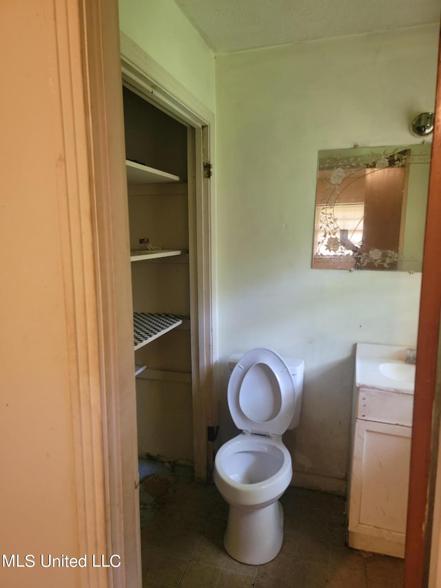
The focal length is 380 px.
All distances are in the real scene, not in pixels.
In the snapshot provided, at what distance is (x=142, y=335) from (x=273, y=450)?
0.87 metres

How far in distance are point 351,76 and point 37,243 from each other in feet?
5.72

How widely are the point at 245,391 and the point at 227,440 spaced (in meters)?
0.52

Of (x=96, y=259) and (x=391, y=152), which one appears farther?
(x=391, y=152)

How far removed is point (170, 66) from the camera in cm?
154

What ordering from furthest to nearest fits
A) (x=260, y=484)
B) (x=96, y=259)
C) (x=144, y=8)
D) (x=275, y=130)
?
(x=275, y=130) > (x=260, y=484) > (x=144, y=8) > (x=96, y=259)

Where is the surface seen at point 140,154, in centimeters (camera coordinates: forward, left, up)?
(223, 47, 82)

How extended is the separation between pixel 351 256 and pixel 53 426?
1599 millimetres

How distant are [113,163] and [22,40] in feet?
0.92

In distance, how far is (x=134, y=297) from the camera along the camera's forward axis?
2369mm

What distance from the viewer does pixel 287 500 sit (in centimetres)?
211

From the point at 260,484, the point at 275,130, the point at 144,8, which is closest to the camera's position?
the point at 144,8

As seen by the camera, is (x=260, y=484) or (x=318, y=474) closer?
(x=260, y=484)

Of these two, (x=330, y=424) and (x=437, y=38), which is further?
(x=330, y=424)

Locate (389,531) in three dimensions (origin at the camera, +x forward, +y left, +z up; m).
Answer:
(1.68, -0.75, -1.05)

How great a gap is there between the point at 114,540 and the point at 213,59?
2137 mm

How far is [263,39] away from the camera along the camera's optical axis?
1.85m

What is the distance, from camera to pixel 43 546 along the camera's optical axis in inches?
35.3

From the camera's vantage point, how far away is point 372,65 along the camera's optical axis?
1.80 metres

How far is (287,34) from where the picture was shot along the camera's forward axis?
1.79 metres

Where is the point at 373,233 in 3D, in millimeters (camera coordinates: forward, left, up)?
(1895, -762, 303)

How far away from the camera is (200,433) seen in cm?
224

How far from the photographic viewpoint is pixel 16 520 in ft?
3.00
